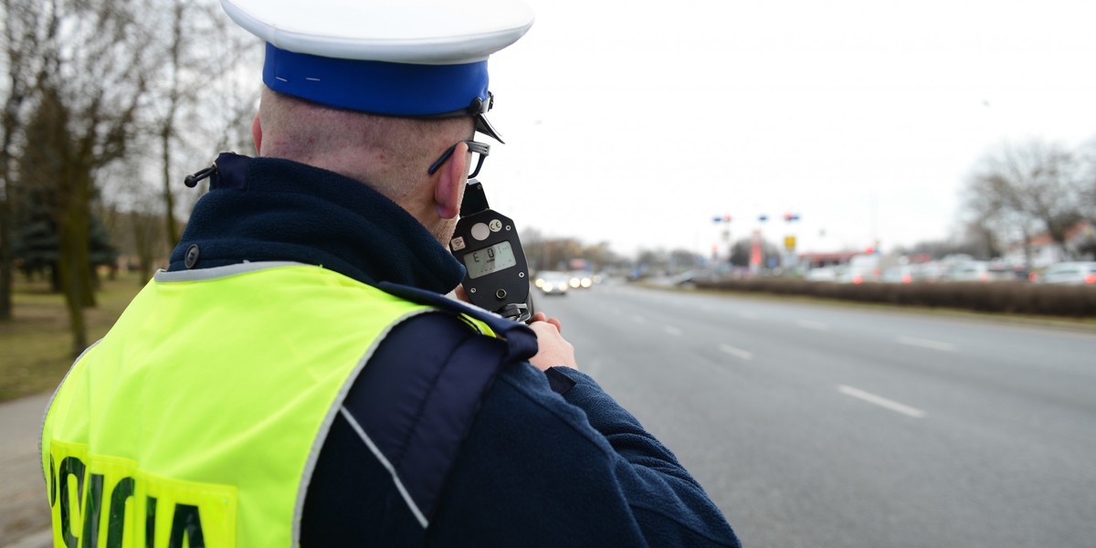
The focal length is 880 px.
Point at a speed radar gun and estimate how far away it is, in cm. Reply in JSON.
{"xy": [491, 258], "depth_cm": 90.6}
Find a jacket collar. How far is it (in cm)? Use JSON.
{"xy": [310, 226], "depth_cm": 60.9}
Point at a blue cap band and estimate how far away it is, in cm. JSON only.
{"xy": [377, 84], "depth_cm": 62.5}
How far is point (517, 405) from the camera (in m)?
0.55
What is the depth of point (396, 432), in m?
0.53
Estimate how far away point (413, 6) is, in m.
0.62
